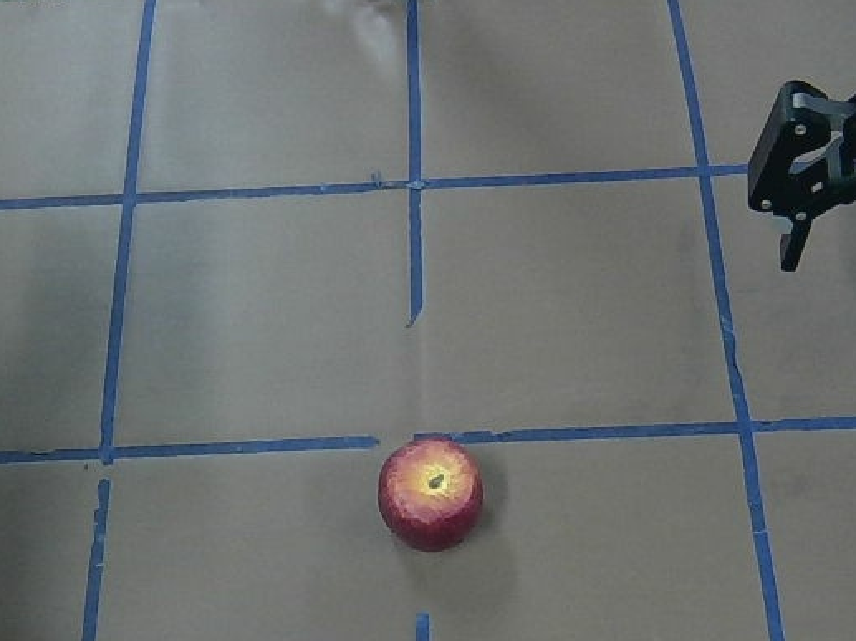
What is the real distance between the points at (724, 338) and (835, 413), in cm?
10.0
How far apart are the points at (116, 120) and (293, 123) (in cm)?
16.1
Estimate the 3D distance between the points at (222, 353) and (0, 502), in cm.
20.5
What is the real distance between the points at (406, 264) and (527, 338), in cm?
12.0
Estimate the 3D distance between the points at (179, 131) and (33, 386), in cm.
26.9
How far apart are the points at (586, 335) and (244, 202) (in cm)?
31.4
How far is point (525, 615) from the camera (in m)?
0.82
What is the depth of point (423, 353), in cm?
91.5
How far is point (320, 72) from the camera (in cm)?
103.8
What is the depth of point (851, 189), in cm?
54.2
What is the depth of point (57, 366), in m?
0.93
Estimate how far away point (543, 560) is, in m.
0.84
